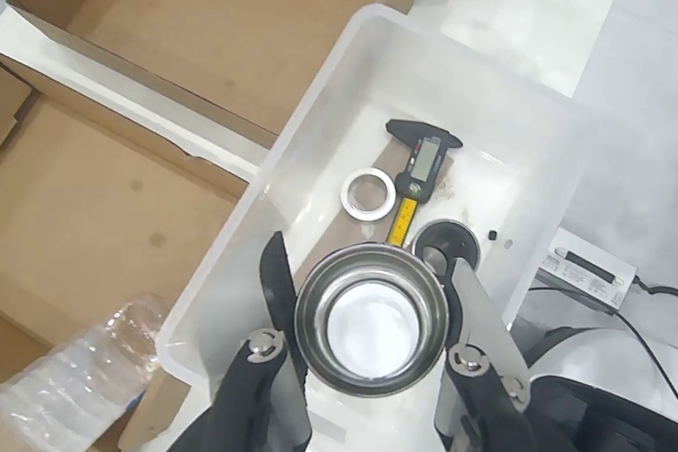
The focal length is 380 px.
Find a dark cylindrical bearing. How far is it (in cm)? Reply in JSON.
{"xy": [450, 243], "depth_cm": 29.1}
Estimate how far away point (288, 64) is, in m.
0.37
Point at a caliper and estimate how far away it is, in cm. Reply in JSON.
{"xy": [422, 164], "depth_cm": 33.8}
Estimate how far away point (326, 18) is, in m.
0.38
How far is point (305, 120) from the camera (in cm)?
26.7
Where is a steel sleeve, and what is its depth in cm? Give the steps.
Location: (368, 324)
Edges: (362, 395), (380, 242)
Span in pixels = √((380 - 362)² + (395 - 242)²) = 154 px
True span ≈ 4.5 cm
Distance from the camera = focal length × true span / span in pixels = 380 × 4.5 / 154 = 11.1 cm
